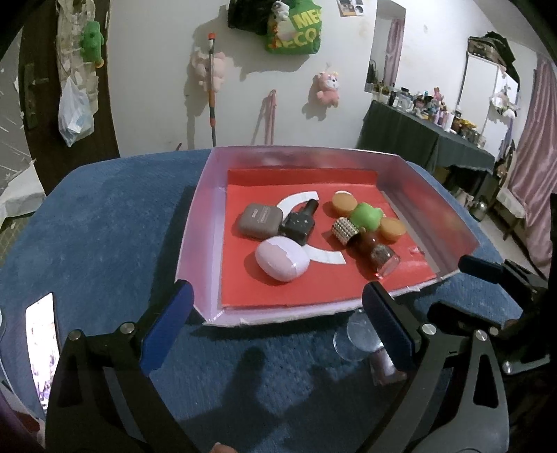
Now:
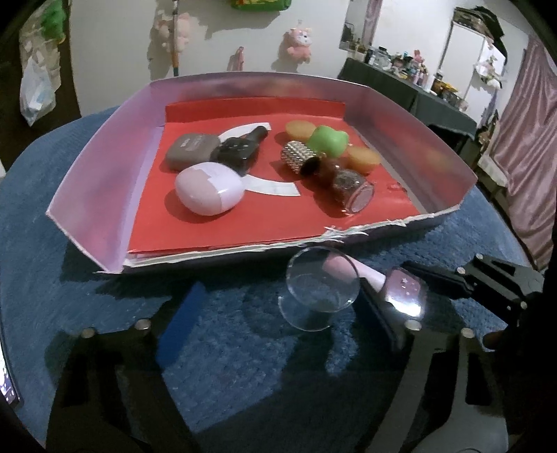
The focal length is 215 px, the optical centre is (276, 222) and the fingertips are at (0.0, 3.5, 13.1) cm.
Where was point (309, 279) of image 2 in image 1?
[356, 326]
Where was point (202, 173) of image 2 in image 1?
[279, 249]
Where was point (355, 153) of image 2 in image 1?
[386, 225]
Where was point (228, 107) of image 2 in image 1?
[281, 176]
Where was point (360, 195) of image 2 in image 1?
[390, 265]
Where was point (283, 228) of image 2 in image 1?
[336, 290]
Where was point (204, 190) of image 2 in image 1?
[283, 263]
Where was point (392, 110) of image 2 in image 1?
[416, 177]
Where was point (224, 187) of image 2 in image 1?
[296, 261]
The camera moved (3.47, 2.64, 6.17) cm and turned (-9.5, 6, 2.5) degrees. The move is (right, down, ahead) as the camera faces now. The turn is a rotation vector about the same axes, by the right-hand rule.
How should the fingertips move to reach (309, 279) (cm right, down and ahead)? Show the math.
Same point in image 1: (356, 326)
Lens distortion: too large to triangulate
Depth by eye ≈ 10.1 cm
Right of the camera = (x - centre x) * depth / focal length = (309 - 276) * 10.1 / 215 = 1.6 cm
Down from the camera = (y - centre y) * depth / focal length = (279 - 222) * 10.1 / 215 = 2.7 cm
From the fingertips = (right, down, depth) - fingertips = (1.6, 2.7, 10.1) - (0.0, 3.5, 13.1) = (1.6, -0.8, -3.0) cm
Between the fingers? maybe
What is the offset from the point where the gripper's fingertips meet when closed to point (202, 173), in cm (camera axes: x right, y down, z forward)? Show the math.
Same point in image 1: (279, 249)
Lens distortion: too large to triangulate
Depth by eye ≈ 14.5 cm
Right of the camera ≈ -5.3 cm
Down from the camera ≈ -3.5 cm
From the fingertips = (right, down, depth) - fingertips = (-5.3, -3.5, 14.5) - (0.0, 3.5, 13.1) = (-5.3, -7.0, 1.4) cm
Between the fingers? no
